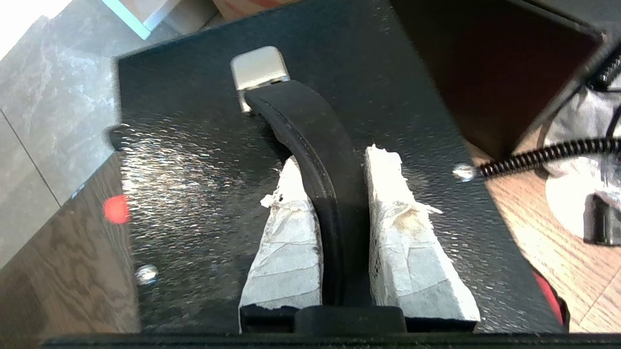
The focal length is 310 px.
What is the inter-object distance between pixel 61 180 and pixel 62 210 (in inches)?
2.89

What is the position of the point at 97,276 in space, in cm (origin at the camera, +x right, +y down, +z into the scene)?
(-38.5, 18.0, 55.6)

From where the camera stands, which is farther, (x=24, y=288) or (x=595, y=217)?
(x=24, y=288)

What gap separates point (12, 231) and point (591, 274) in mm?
1001

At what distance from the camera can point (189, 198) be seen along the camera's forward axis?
6.08 inches

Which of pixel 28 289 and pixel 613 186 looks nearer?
pixel 613 186

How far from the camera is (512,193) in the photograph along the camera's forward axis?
16.74 inches

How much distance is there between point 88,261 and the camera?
0.572 metres

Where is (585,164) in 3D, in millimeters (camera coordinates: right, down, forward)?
(347, -16, 382)

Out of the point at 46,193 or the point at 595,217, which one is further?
the point at 46,193

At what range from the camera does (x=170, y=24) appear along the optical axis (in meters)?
0.579

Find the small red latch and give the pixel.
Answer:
(116,210)

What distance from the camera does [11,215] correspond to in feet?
2.151

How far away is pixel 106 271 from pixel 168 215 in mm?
523

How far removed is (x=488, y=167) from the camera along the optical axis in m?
0.411

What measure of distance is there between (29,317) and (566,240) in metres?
0.878

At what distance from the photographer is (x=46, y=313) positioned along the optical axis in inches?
21.88

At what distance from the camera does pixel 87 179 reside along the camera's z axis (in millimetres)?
646
